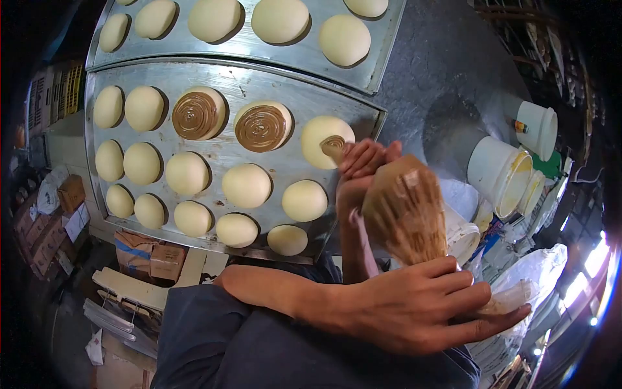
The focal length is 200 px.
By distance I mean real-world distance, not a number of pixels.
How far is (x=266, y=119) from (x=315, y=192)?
17.6 cm

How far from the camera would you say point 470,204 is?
57.8cm

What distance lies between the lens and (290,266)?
494 millimetres

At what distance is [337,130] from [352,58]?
0.14 metres

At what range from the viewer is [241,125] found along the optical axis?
0.29 metres

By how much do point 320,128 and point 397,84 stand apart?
19.8 centimetres

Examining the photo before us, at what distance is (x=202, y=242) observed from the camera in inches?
18.20

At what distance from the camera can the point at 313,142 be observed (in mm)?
340

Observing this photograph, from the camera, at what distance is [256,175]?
1.210 feet

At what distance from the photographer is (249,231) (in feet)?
1.43

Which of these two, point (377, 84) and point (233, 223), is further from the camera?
point (233, 223)

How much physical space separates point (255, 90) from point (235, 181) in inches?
6.89

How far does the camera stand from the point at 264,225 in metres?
0.48

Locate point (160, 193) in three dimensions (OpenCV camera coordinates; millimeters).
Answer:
(-359, -16, 367)

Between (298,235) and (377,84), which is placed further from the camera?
(298,235)

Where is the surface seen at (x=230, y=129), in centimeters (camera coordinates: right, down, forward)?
(-15.6, -13.3, 33.4)

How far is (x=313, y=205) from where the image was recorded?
0.41 m

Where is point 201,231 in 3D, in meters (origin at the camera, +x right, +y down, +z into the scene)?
(-0.263, 0.074, 0.414)

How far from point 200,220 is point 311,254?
32.0cm

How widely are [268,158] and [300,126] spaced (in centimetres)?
9.0
